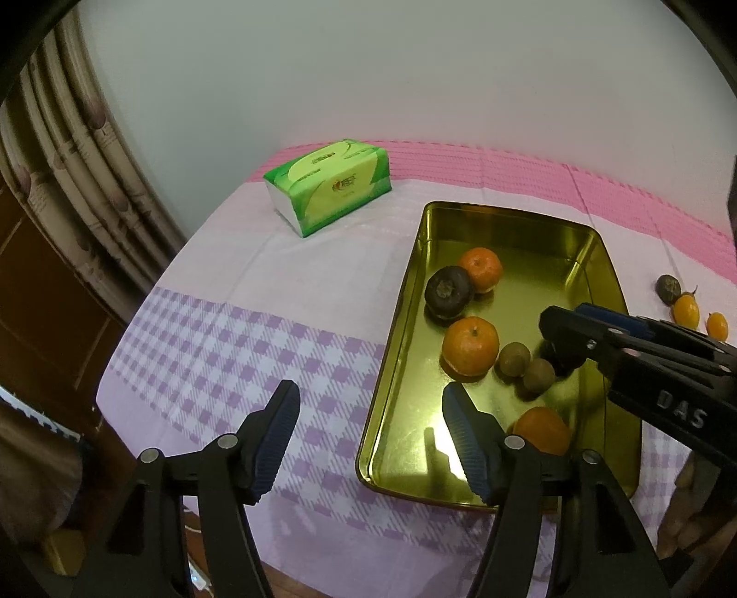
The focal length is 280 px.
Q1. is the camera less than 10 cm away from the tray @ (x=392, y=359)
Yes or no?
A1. No

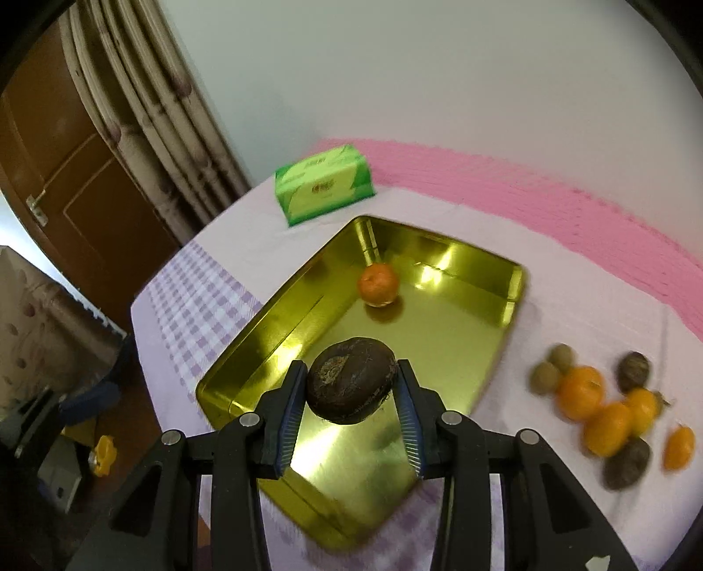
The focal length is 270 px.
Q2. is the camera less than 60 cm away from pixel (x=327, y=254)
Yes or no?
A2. Yes

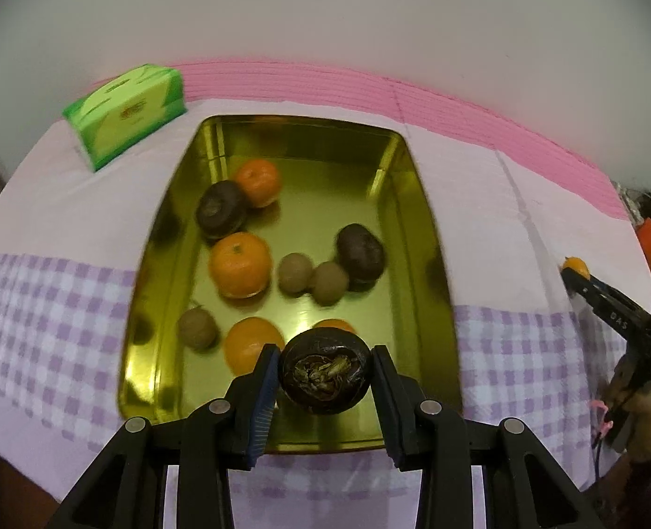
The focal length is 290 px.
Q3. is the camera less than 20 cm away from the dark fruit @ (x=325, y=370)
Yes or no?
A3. Yes

